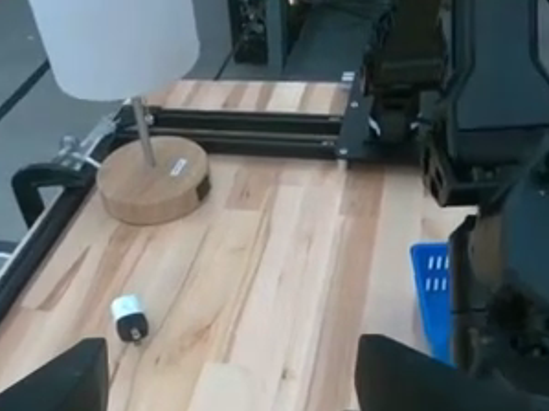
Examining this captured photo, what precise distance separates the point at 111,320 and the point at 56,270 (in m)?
0.11

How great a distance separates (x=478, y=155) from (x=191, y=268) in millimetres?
359

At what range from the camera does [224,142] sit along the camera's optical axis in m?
0.80

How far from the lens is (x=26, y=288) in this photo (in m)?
0.63

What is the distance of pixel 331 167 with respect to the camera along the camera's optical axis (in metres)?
0.76

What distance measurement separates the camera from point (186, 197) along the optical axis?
0.70m

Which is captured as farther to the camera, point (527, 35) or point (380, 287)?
point (380, 287)

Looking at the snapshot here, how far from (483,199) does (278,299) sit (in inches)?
11.67

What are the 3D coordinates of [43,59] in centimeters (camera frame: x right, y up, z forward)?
(-130.1, 82.3, 327.1)

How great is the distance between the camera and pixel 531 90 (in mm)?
365

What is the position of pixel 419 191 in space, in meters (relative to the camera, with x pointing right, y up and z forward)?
(0.162, 0.014, 0.718)

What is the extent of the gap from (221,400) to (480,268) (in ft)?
0.92

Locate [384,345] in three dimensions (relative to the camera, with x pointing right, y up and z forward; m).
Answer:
(0.018, -0.024, 0.102)

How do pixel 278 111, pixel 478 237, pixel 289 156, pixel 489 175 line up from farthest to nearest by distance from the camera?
1. pixel 278 111
2. pixel 289 156
3. pixel 489 175
4. pixel 478 237

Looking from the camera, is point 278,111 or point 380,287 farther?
point 278,111

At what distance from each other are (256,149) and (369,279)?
0.858 ft

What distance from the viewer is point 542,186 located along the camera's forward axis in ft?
0.93

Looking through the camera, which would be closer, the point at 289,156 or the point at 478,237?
the point at 478,237

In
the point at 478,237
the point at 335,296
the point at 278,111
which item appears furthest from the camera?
the point at 278,111

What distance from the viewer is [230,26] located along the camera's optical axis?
2680mm

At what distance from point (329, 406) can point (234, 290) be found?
162mm

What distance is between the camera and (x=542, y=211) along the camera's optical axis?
28.1 cm

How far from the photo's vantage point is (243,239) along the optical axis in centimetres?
67.2
